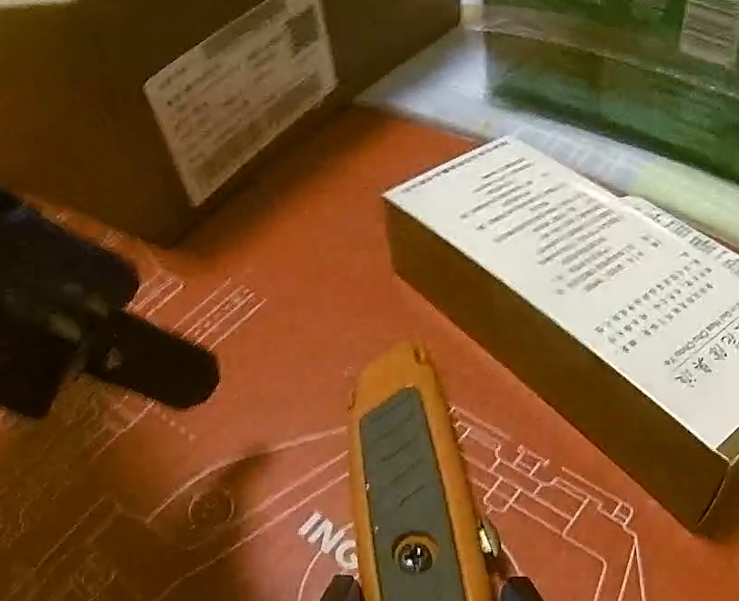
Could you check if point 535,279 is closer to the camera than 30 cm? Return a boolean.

true

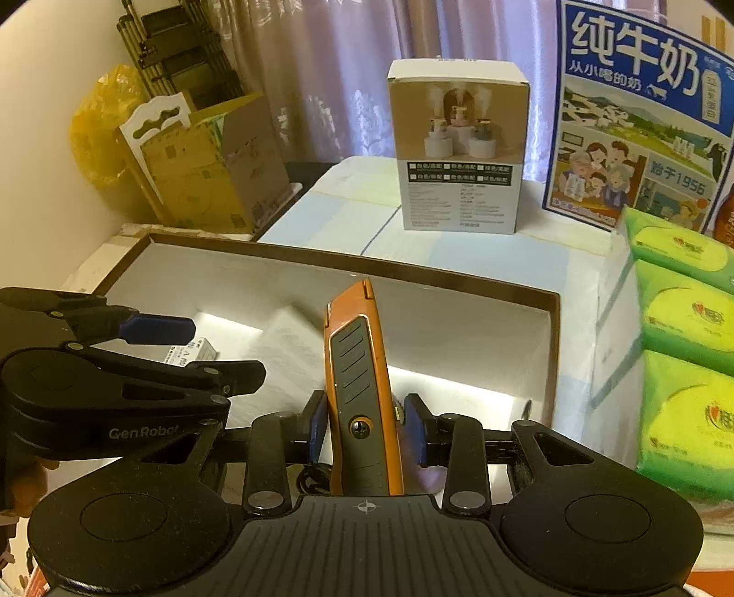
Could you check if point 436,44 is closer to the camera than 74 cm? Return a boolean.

false

